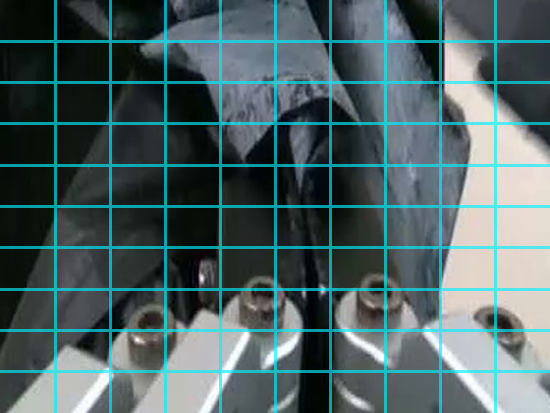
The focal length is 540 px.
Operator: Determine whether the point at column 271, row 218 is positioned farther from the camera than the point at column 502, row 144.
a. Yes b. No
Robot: b
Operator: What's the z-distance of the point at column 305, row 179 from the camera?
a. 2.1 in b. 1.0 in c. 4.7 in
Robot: c
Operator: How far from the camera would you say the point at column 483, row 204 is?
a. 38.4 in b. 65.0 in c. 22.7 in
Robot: c
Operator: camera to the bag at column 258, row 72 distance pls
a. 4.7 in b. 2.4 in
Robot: a
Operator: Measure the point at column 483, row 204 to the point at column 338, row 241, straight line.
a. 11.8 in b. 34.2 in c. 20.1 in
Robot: c
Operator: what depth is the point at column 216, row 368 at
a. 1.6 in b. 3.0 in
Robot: b
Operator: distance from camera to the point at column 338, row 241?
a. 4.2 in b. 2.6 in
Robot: a
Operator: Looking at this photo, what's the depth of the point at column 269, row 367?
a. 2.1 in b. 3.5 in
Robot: b
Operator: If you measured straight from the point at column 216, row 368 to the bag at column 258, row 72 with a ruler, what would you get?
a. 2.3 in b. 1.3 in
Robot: a
